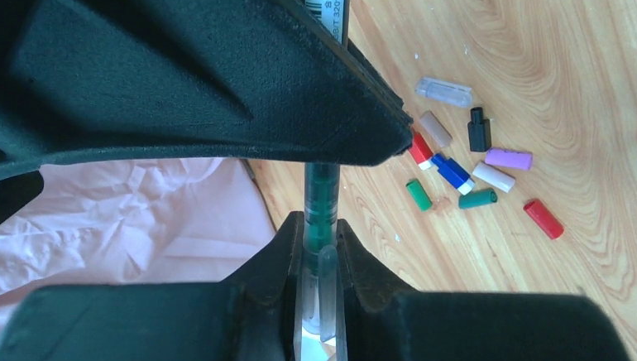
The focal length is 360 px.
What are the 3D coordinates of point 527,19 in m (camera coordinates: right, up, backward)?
(0.130, 0.100, -0.218)

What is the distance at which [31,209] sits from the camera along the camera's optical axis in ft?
0.985

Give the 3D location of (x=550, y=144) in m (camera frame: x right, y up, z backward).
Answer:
(0.162, 0.025, -0.245)

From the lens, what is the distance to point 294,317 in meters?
0.086

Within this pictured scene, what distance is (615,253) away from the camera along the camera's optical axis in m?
0.251

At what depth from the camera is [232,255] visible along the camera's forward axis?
572 mm

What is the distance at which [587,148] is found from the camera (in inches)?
9.07

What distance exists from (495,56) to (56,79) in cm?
25.2

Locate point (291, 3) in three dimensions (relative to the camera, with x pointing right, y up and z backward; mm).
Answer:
(-5, 32, -64)

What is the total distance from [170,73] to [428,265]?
372 millimetres

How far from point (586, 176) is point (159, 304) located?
0.286m

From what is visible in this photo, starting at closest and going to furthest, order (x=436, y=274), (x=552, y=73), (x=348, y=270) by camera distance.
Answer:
1. (x=348, y=270)
2. (x=552, y=73)
3. (x=436, y=274)

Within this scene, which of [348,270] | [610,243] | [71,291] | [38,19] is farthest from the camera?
[610,243]

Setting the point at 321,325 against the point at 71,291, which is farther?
the point at 321,325

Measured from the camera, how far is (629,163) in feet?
0.717

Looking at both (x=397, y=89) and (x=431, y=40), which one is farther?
(x=397, y=89)

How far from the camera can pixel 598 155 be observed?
0.228 metres

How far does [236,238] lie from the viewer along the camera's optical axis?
22.28 inches

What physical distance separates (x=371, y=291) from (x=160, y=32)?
64 millimetres

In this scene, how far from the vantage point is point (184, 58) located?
0.068m

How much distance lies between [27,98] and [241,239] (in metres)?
0.513

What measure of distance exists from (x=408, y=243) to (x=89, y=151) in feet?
1.174
